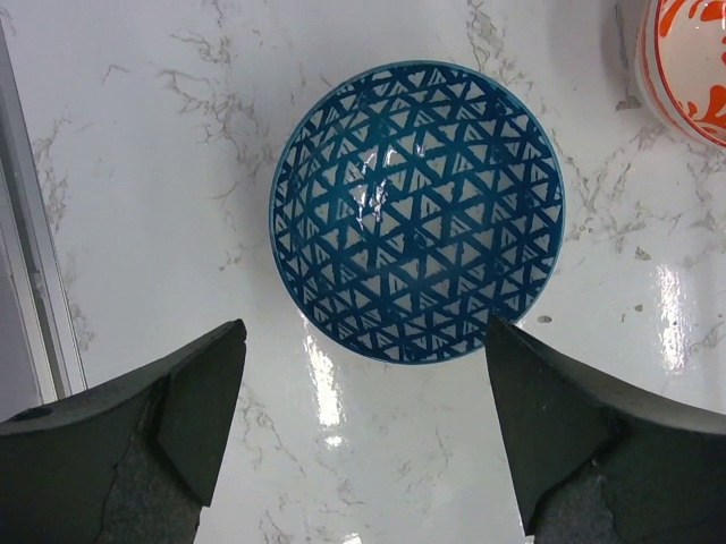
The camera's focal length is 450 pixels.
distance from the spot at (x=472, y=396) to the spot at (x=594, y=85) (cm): 20
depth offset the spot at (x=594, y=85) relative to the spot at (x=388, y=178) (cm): 5
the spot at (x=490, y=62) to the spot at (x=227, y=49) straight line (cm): 15
